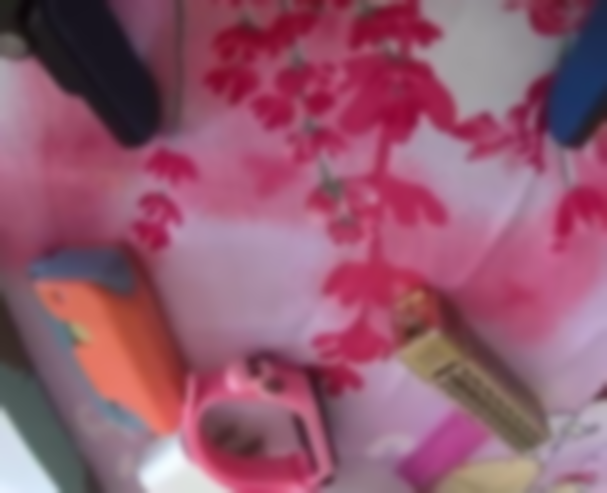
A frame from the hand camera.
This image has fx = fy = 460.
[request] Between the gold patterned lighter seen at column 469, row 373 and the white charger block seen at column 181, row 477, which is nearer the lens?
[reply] the gold patterned lighter
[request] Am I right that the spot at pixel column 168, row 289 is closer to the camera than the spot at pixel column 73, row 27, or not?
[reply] no
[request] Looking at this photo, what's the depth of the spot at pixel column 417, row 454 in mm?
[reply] 177 mm
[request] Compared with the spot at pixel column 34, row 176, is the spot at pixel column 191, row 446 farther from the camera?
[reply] yes
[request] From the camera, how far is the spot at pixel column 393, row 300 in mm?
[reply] 134 mm
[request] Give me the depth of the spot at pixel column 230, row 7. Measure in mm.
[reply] 92 mm
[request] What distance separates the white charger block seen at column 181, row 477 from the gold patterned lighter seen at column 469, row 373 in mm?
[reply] 120 mm
